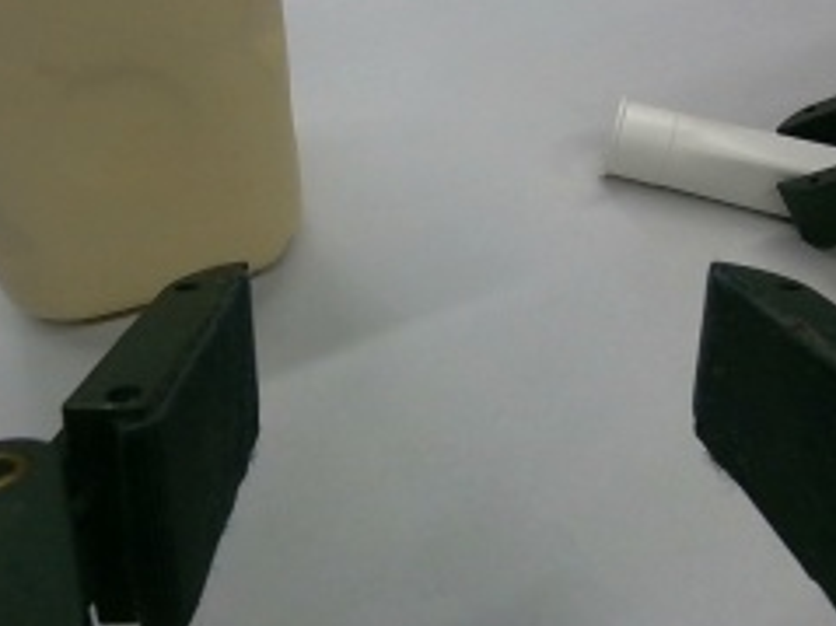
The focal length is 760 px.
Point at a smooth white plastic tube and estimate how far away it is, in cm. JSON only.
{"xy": [722, 162], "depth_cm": 23.6}
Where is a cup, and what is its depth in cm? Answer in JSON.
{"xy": [64, 12], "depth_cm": 14.3}
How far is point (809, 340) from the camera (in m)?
0.079
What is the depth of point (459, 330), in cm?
21.0
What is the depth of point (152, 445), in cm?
6.8
